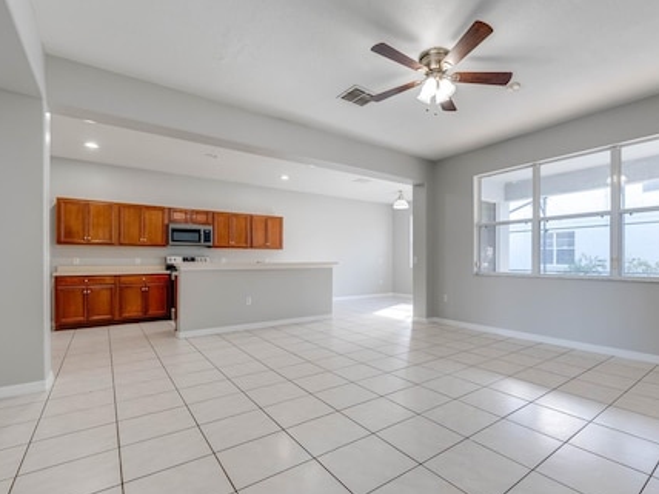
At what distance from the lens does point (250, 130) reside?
174 inches

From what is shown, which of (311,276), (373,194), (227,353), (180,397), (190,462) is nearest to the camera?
(190,462)

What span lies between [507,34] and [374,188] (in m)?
5.68

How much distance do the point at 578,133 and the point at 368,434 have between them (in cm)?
403

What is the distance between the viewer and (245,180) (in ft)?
26.3

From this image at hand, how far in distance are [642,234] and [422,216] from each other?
3.14 meters

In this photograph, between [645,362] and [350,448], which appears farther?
[645,362]

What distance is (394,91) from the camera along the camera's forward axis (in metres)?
3.11

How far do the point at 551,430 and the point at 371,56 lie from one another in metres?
3.07

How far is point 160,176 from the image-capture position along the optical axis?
7.52 meters

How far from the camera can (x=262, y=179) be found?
7.79 m

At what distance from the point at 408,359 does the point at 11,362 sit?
3.32m

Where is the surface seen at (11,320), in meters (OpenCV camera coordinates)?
(-2.42, 0.59, 3.33)

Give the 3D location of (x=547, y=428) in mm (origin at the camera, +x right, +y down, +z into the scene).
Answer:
(1396, 1159, 2163)

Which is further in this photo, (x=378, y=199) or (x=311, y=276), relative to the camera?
(x=378, y=199)

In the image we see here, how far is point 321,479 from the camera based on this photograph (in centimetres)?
186

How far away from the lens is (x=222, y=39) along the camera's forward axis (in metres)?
3.13

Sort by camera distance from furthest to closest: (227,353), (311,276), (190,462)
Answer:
(311,276)
(227,353)
(190,462)

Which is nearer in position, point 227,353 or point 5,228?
point 5,228

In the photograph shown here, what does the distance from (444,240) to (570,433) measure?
13.1 ft

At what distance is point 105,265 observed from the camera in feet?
23.0

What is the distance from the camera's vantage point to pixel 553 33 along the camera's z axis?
104 inches

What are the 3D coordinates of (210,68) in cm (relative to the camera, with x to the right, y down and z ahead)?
(-99, -156, 358)
